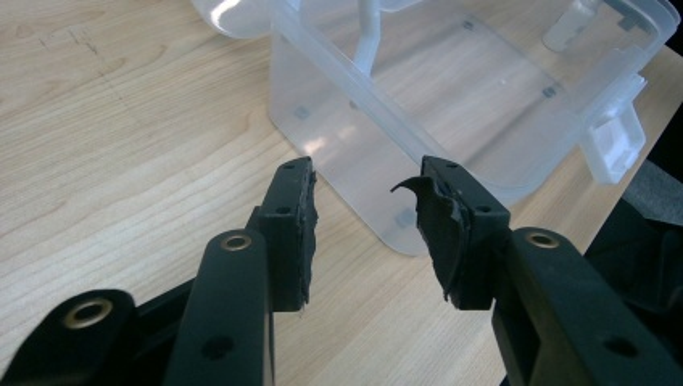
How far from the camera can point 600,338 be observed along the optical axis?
1.99 inches

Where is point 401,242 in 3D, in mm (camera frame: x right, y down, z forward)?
(42, 34, 246)

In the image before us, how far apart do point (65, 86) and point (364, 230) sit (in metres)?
0.239

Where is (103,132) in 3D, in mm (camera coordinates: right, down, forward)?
(-164, -42, 239)

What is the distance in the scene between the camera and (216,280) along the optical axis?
0.209 ft

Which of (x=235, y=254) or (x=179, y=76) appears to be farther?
(x=179, y=76)

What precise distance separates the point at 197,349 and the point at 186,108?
0.250 meters

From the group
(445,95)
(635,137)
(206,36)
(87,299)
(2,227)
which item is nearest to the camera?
(87,299)

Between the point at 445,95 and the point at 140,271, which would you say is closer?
the point at 140,271

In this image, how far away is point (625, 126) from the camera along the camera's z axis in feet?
0.847

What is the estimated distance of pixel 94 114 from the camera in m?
0.244

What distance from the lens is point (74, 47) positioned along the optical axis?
0.877ft

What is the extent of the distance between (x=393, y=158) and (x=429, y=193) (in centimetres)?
10.3

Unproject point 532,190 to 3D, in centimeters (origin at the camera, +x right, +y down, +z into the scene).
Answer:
(9.3, -0.1, 17.0)

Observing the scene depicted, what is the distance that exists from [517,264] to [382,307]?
16.7 centimetres

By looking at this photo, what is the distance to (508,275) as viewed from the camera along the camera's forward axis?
0.076m

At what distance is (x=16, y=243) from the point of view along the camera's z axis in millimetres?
195

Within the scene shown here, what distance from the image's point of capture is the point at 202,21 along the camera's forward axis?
0.312 m

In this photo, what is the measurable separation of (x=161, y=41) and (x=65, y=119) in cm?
10.1

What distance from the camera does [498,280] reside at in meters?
0.080

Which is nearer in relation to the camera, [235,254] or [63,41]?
[235,254]

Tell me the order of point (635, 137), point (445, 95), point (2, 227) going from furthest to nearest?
point (445, 95) > point (635, 137) > point (2, 227)

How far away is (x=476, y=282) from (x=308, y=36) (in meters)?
0.151
